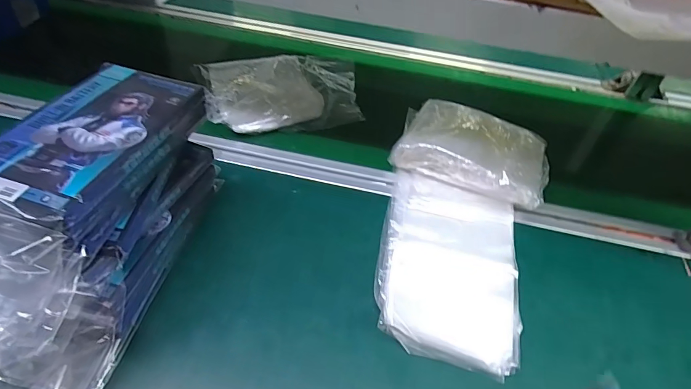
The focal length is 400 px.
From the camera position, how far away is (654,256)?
17.34 inches

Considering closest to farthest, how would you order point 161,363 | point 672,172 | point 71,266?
point 71,266 → point 161,363 → point 672,172

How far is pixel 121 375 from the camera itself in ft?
1.016

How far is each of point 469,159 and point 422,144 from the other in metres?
0.055

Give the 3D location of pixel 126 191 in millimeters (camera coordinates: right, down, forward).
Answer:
(-163, -2, 299)

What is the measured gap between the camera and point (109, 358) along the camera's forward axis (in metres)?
0.304

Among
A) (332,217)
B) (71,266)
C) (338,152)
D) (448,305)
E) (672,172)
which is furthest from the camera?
(672,172)

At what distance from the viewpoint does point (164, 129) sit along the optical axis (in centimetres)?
31.7

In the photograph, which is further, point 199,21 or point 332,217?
point 199,21

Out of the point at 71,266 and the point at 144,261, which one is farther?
the point at 144,261

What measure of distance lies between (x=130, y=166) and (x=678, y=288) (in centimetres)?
52.7

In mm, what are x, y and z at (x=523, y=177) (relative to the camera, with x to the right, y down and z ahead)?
(198, -19, 447)

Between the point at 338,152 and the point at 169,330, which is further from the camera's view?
the point at 338,152

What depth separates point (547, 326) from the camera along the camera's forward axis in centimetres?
36.8

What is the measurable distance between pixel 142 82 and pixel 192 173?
0.292 feet

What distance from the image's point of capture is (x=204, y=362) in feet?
1.059

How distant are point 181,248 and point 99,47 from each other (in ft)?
1.789

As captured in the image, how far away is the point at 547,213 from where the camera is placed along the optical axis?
18.87 inches

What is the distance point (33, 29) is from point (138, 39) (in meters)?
0.167

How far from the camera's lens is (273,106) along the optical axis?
0.506m

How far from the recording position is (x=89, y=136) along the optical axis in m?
0.291

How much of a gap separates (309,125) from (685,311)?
45.5cm

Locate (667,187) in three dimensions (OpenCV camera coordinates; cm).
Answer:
(59.5, -1.3, 74.2)
